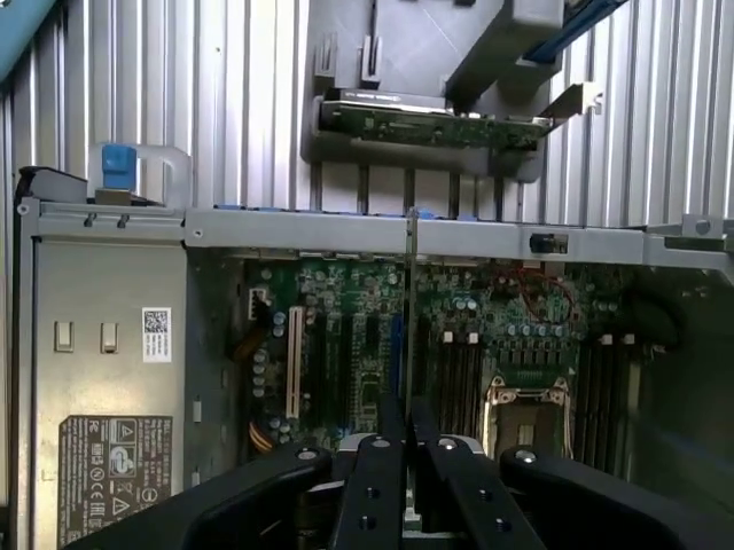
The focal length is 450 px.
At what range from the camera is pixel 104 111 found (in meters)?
0.356

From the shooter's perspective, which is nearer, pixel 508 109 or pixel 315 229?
pixel 315 229

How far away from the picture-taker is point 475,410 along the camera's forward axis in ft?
1.252

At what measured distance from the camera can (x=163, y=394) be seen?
0.698 ft

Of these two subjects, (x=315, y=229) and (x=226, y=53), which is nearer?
(x=315, y=229)

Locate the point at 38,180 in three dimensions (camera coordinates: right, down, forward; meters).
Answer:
(-0.149, -0.046, 0.203)

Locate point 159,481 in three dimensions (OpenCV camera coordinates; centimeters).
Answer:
(-9.9, 9.7, 21.5)

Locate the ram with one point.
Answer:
(408, 309)

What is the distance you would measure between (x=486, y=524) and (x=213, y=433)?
245 mm

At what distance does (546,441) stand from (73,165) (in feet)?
1.494

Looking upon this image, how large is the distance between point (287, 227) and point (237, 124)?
0.202 m

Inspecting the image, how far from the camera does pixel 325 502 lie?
0.099 meters

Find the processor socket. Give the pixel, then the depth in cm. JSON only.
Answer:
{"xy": [525, 414], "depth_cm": 38.8}

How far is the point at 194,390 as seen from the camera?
9.24 inches

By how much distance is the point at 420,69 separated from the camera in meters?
0.372

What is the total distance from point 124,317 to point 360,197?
222 millimetres

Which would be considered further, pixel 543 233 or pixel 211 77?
pixel 211 77

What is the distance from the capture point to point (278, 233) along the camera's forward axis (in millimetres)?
209

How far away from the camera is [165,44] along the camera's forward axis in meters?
0.360
